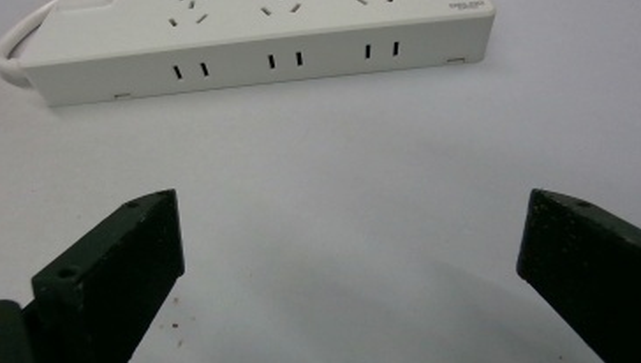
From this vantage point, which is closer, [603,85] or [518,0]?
[603,85]

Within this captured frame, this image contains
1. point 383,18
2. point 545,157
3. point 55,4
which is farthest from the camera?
point 55,4

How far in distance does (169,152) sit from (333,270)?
0.286 ft

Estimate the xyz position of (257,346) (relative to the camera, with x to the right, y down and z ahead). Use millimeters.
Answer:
(-18, 49, 113)

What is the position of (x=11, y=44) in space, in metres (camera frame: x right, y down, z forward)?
(-0.174, -0.077, 0.211)

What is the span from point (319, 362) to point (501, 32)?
0.177 metres

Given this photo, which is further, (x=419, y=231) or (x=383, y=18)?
(x=383, y=18)

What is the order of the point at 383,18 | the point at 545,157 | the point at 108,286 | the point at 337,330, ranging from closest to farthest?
the point at 108,286 → the point at 337,330 → the point at 545,157 → the point at 383,18

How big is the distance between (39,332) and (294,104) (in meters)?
0.132

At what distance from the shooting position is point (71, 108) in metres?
0.183

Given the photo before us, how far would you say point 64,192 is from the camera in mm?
152

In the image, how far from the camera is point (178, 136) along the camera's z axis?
16.5 cm

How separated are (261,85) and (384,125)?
0.063m

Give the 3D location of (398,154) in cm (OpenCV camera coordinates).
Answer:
(3.1, -1.1, 15.1)

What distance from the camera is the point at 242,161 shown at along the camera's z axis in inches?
6.09

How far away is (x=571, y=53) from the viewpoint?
0.179 metres

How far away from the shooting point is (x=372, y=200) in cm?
14.0

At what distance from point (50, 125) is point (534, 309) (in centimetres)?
21.0

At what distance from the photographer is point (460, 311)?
0.114 m

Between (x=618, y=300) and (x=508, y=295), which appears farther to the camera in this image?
(x=508, y=295)

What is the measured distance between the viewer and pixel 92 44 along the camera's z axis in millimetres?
171

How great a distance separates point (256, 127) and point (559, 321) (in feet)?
0.419

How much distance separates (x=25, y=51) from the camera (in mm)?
171
